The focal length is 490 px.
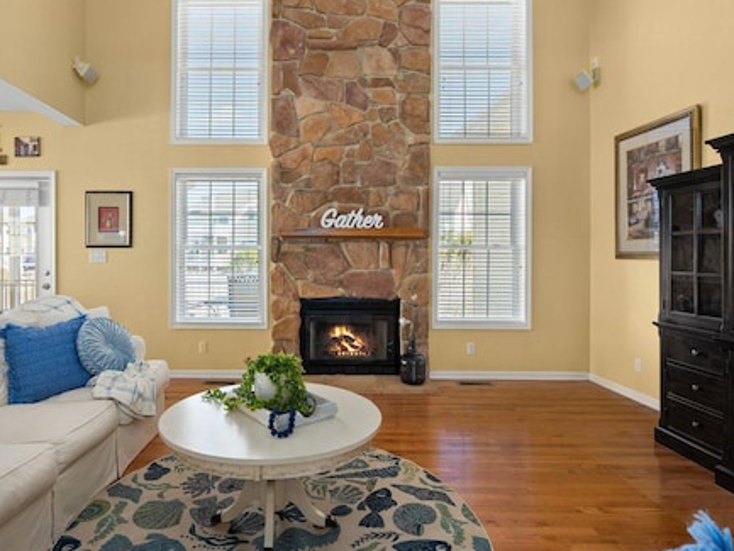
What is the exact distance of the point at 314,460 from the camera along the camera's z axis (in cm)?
196

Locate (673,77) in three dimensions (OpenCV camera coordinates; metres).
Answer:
(2.45, -1.63, 4.32)

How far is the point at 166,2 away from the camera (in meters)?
4.85

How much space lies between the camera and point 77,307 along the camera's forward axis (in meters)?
3.21

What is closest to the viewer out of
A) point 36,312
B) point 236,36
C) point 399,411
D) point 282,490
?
point 282,490

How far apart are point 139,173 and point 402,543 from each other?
14.2 ft

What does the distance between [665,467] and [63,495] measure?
11.4 feet

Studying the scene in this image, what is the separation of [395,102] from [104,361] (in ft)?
12.3

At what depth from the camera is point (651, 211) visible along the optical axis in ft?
15.0

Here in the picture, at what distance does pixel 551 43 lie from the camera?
17.6ft

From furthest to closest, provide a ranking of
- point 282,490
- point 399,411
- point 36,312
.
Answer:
1. point 399,411
2. point 36,312
3. point 282,490

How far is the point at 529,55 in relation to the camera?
211 inches

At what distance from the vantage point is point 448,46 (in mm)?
5311

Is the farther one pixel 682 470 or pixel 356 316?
pixel 356 316

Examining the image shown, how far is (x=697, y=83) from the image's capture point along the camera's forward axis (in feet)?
13.4

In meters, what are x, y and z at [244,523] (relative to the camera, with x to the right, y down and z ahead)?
(-0.60, 1.19, 2.32)

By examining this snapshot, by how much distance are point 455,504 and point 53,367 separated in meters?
2.38

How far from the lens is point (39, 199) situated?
188 inches

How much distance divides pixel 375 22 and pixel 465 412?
3891mm

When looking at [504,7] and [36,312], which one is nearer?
[36,312]

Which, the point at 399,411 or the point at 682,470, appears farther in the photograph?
the point at 399,411

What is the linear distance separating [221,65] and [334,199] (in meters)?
1.92

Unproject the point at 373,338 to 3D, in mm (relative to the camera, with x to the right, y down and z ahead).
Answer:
(35, 649, 5174)
